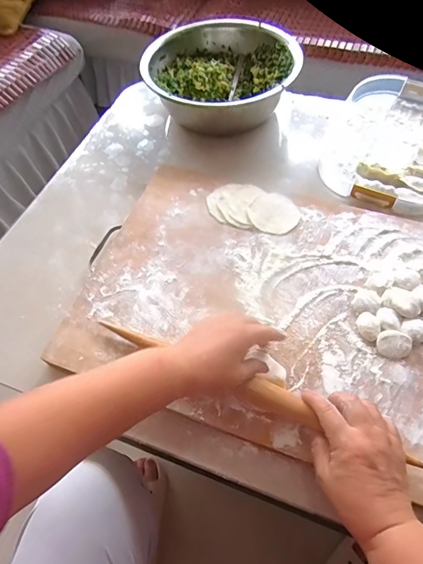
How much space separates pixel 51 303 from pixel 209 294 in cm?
22.0

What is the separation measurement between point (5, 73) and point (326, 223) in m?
0.942

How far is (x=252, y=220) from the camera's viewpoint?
1.751 feet

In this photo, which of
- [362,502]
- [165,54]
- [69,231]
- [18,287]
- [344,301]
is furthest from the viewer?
[165,54]

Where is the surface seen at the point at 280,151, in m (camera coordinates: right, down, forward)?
(0.121, -0.228, 0.642)

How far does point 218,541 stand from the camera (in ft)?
2.447

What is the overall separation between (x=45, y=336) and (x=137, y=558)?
0.900 feet

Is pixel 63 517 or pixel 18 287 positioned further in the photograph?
pixel 18 287

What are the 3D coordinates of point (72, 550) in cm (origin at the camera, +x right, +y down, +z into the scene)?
(-14.0, 27.0, 37.0)

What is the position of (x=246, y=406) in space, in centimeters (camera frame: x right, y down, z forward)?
(3.8, 13.5, 40.1)

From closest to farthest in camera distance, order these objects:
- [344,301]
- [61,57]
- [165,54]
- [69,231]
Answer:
[344,301] < [69,231] < [165,54] < [61,57]

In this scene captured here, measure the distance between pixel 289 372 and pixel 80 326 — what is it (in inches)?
10.39

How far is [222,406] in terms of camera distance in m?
0.403

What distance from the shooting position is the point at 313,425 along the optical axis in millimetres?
359

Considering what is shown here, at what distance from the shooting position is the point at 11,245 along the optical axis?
1.824 ft

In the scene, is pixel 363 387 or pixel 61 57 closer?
pixel 363 387

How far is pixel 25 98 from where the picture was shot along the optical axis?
986 mm

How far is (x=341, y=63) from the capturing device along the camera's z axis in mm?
948

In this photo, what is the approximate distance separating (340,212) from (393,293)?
0.148m

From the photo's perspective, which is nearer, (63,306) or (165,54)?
(63,306)

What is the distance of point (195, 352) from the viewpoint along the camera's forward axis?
33.2 centimetres

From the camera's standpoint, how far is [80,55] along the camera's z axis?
1.095 meters

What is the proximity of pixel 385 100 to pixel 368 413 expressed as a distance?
2.009 feet
